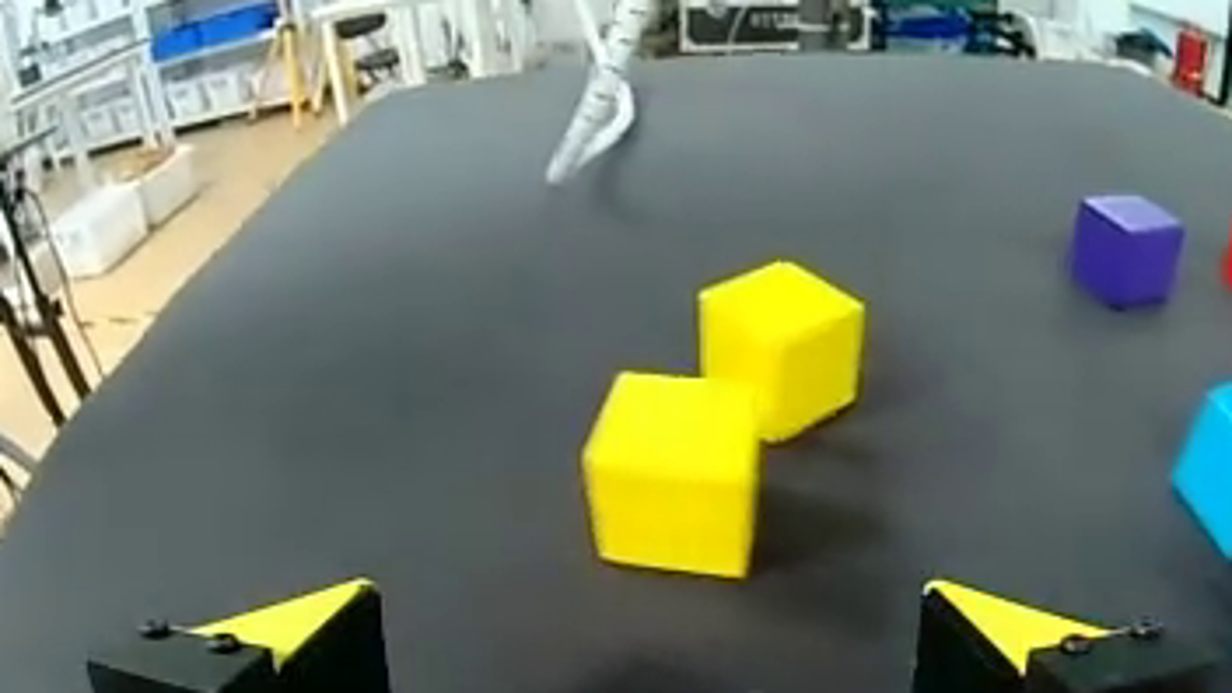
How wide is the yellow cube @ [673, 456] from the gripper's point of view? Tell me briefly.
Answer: About 1.3 in, judging by the image.
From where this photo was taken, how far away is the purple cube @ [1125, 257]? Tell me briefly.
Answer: 8.6 in.
